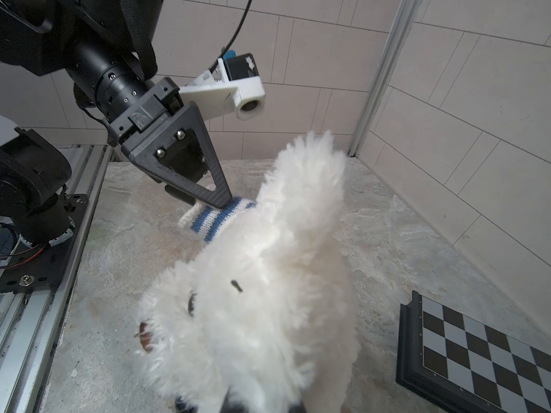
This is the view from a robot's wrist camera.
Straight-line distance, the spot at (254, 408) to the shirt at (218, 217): one hundred sixty-seven millimetres.
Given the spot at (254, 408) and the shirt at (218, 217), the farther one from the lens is the shirt at (218, 217).
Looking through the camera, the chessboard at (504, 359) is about three hundred thirty-one millimetres away.
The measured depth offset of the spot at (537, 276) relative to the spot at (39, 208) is one hundred forty-one millimetres.
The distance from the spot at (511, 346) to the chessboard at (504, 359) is thirty-one millimetres.
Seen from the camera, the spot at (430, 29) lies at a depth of six hundred thirty-four millimetres.
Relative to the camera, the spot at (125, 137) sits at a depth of one hundred eighty-eight millimetres.
